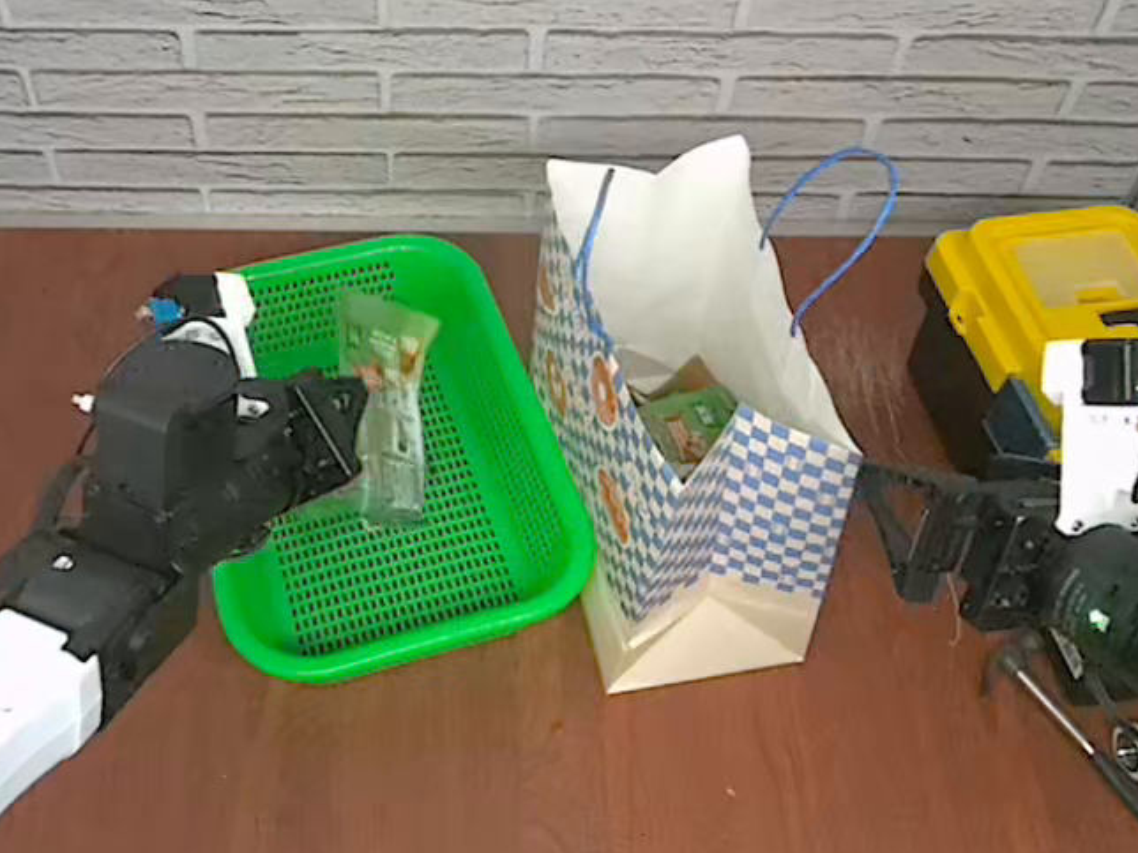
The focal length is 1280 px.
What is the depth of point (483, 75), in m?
1.14
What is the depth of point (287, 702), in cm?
92.1
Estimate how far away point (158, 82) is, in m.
1.14
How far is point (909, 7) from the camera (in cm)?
107.9
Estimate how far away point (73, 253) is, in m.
1.20
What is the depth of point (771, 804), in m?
0.90
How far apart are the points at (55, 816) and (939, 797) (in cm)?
61.0
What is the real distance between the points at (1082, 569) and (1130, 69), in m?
0.71
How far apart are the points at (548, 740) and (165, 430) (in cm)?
46.4
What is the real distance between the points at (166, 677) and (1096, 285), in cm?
73.7
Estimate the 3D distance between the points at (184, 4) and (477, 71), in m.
0.26
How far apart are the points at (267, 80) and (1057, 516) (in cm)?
77.3
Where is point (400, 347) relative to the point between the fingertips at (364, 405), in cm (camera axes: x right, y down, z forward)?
1.9, -3.7, 7.8
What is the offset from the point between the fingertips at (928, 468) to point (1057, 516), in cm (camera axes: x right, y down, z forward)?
2.1, 1.2, -10.4
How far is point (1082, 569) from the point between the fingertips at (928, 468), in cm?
12.1
